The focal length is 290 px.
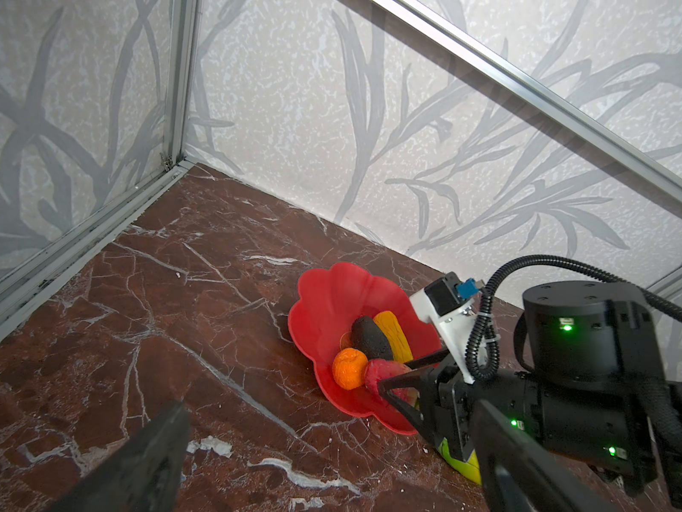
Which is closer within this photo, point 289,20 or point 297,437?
point 297,437

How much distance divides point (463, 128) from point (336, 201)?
0.300 meters

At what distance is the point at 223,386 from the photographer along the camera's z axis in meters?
0.324

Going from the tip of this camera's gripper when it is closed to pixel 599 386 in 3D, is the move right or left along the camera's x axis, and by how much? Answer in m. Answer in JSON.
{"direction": "right", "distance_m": 0.179}

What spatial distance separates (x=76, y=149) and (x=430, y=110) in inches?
23.09

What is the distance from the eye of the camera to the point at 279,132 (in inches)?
23.68

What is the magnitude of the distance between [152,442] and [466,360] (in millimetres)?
252

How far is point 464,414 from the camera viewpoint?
10.10 inches

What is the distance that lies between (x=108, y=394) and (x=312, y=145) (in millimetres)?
516

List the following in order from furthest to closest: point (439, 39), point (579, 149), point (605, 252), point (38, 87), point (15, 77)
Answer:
point (605, 252), point (579, 149), point (439, 39), point (38, 87), point (15, 77)

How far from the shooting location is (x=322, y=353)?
16.15 inches

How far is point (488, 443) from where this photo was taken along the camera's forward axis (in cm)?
8.6

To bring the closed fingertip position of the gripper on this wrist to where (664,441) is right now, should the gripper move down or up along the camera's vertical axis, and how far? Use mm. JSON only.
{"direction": "down", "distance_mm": 53}

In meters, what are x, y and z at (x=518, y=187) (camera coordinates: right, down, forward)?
(0.392, -0.141, 0.654)

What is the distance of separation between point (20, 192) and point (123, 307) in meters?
0.175

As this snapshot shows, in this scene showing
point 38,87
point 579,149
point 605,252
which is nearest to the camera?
point 38,87

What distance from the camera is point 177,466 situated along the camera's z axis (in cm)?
8.7

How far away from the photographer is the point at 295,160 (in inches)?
25.01

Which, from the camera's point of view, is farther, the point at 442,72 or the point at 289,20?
the point at 442,72

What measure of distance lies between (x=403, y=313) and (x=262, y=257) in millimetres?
260

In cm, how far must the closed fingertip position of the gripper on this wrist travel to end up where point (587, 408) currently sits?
22.3

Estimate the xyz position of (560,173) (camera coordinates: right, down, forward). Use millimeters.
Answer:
(468, -166, 632)

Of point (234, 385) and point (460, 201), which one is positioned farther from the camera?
point (460, 201)

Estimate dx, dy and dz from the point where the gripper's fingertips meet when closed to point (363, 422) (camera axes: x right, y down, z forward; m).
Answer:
(0.033, 0.150, 0.278)

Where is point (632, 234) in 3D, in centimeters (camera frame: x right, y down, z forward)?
(68.6, -4.9, 70.6)

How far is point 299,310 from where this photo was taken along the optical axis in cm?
39.2

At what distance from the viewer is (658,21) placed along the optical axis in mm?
487
